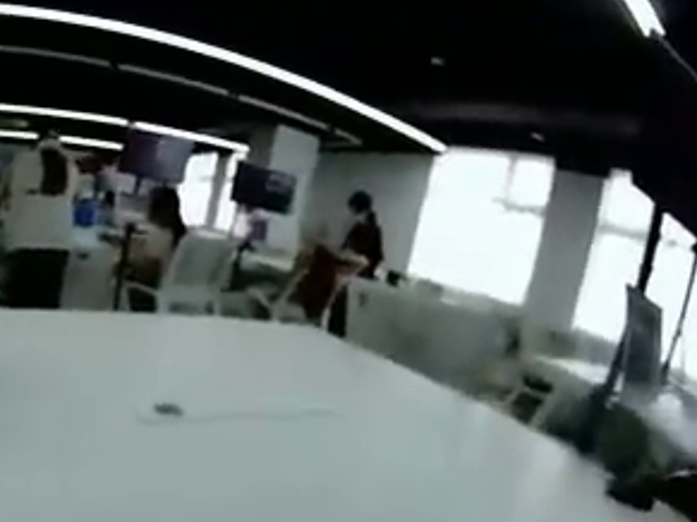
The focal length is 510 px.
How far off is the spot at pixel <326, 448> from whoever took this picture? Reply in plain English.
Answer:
The distance from the camera to the spot at pixel <326, 448> is 587 millimeters.
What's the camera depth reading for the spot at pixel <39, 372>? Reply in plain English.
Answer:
In camera coordinates, the spot at pixel <39, 372> has a depth of 591 millimeters.
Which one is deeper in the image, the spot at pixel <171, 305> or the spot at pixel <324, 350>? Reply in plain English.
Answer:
Between the spot at pixel <171, 305> and the spot at pixel <324, 350>, the one that lies farther from the camera is the spot at pixel <171, 305>.
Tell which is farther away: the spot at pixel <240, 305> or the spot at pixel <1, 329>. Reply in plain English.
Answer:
Given the spot at pixel <240, 305> and the spot at pixel <1, 329>, the farther one from the lens is the spot at pixel <240, 305>.
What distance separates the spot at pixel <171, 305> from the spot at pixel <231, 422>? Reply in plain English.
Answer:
Straight-line distance, the spot at pixel <171, 305> to the spot at pixel <231, 422>: 2205 millimeters.
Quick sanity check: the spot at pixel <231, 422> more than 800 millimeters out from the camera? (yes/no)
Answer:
no
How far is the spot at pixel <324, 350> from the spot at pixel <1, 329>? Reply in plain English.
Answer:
In the real scene, the spot at pixel <324, 350> and the spot at pixel <1, 329> are separated by 703 millimeters, point to point.
